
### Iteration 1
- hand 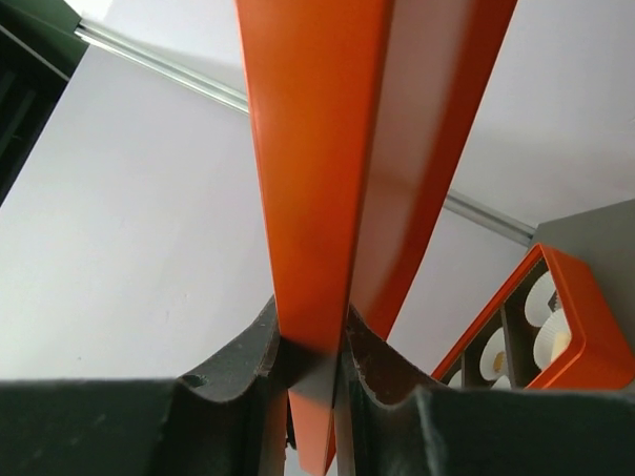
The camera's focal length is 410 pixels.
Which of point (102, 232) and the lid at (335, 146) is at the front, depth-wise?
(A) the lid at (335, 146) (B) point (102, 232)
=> A
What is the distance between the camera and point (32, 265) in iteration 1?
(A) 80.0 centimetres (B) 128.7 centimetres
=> A
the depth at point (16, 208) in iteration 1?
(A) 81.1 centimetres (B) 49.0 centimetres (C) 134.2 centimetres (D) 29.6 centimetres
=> A

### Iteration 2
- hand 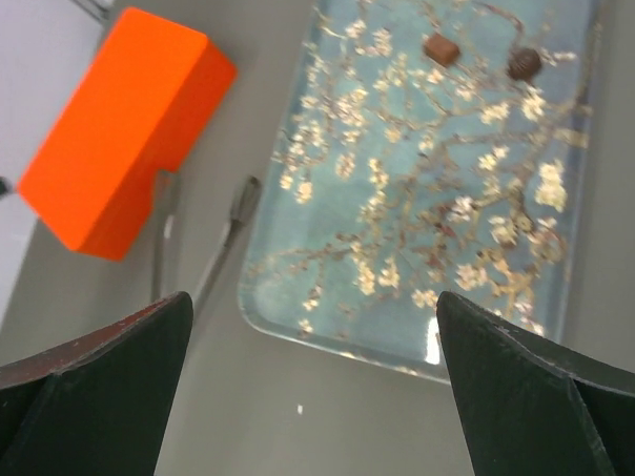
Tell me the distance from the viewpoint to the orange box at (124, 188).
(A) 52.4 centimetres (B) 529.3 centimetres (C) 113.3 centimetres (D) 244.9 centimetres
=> A
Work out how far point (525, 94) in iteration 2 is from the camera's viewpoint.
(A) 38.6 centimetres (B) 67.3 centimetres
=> A
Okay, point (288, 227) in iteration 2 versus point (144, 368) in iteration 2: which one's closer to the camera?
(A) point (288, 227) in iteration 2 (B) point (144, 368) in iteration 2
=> B
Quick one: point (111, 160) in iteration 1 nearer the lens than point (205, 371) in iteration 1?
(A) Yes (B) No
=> B
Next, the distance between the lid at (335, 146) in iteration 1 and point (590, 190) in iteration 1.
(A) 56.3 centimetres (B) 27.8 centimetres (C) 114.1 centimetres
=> A
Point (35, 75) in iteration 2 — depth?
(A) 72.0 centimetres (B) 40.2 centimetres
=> A
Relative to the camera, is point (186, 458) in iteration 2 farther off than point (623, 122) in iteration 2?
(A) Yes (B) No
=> A
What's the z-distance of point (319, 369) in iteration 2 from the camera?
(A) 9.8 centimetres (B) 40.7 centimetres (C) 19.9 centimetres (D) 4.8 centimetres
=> B
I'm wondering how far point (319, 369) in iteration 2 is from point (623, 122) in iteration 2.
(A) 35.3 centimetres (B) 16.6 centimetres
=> A
